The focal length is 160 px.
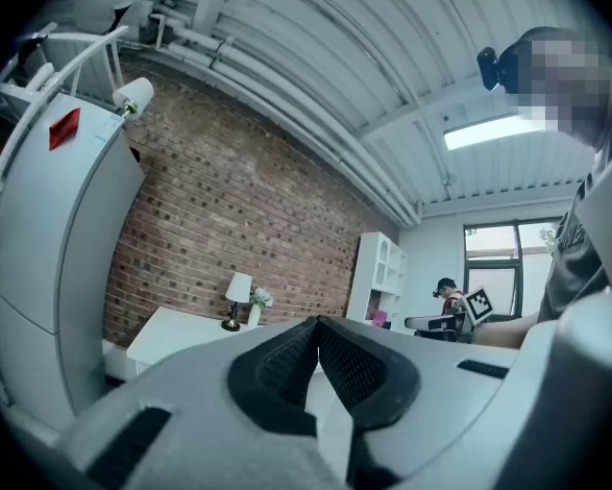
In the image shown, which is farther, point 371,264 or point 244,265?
point 371,264

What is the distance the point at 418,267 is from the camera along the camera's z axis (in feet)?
7.14

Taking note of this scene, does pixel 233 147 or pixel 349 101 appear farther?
pixel 349 101

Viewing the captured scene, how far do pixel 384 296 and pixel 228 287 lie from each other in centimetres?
196.1

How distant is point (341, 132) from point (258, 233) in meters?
1.16

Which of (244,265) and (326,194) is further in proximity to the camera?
(326,194)

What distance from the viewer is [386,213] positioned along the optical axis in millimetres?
2430

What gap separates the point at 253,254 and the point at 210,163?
2.560 ft

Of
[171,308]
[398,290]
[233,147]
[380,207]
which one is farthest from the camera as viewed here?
[380,207]

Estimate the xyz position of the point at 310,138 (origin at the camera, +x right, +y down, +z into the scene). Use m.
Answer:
(0.035, -1.043, 1.353)

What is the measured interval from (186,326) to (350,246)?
1.73m

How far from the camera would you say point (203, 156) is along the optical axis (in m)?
0.97

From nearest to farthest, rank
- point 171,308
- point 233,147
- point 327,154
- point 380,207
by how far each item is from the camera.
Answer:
point 171,308
point 233,147
point 327,154
point 380,207

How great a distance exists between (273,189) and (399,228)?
2.46m

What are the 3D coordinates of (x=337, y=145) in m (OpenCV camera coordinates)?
(0.306, -0.988, 1.382)

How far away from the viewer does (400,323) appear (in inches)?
76.97

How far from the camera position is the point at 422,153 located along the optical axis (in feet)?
4.85

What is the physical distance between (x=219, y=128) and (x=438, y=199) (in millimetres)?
3151

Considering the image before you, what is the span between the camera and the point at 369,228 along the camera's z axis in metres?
2.12

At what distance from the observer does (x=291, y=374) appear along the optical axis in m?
0.07

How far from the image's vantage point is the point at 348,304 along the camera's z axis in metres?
1.71

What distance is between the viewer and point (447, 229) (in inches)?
77.94

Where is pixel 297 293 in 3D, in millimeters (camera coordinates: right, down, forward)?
(-77, 445, 1413)
